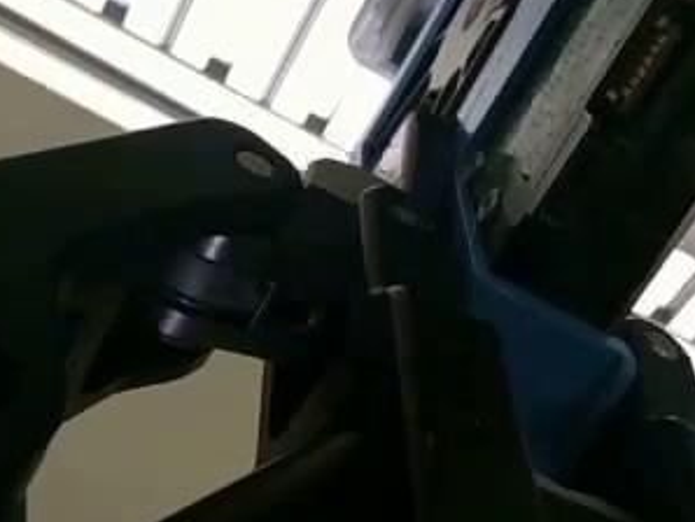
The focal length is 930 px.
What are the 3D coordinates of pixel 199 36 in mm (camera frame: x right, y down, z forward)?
(-53, -82, 341)

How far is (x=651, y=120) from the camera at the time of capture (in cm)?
11.9

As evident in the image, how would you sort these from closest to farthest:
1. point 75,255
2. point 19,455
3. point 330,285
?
point 19,455 → point 75,255 → point 330,285

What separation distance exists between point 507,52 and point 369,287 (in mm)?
64

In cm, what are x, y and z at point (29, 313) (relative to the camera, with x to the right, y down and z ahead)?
(-2.6, 0.4, 8.1)

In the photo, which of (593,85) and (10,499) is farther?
(593,85)

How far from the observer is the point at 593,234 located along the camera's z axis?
12.3cm

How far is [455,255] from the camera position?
0.12 metres

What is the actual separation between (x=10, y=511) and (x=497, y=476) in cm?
3.9

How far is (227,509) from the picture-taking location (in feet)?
0.26

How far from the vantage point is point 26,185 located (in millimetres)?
94

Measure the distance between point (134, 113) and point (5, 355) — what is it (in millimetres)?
297

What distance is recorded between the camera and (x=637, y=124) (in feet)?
0.39

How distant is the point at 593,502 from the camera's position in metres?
0.09

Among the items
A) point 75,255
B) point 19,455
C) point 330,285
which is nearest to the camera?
point 19,455

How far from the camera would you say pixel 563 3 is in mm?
137

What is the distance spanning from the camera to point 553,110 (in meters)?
0.13

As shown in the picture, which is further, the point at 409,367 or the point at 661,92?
the point at 661,92

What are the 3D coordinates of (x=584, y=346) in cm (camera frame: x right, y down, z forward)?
(3.0, 1.1, 11.7)

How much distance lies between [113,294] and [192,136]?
0.078 ft

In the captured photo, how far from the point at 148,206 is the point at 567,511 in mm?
53

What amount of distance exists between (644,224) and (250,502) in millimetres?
69

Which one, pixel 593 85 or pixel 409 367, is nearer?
pixel 409 367
